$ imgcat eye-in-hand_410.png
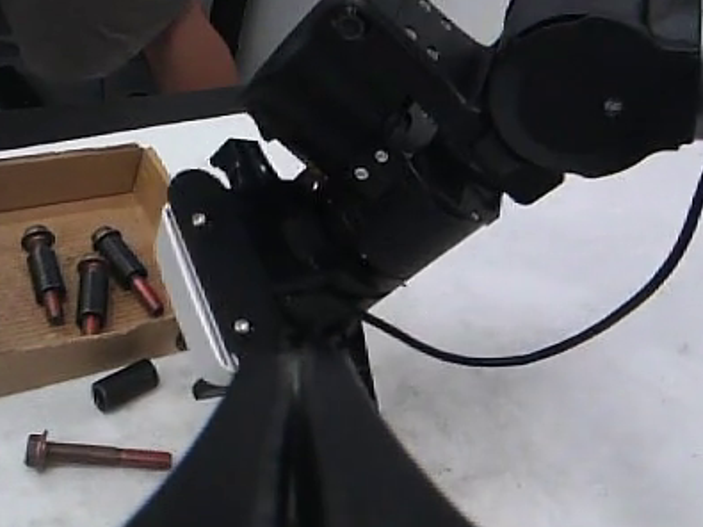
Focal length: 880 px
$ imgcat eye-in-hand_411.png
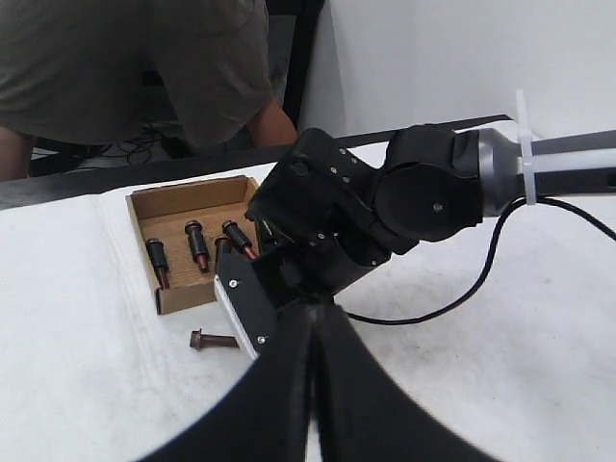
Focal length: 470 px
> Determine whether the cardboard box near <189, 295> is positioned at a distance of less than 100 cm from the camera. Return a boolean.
true
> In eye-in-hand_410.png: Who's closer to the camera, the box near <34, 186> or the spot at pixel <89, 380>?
the spot at pixel <89, 380>
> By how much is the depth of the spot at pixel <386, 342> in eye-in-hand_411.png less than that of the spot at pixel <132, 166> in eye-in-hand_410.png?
10.6 cm
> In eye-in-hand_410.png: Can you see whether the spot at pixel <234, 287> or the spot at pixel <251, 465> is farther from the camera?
the spot at pixel <234, 287>
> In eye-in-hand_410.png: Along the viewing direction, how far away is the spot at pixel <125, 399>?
48.6 cm
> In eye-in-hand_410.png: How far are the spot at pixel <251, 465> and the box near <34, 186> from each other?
52.7 cm
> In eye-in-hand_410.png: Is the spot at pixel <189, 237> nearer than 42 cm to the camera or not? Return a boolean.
true
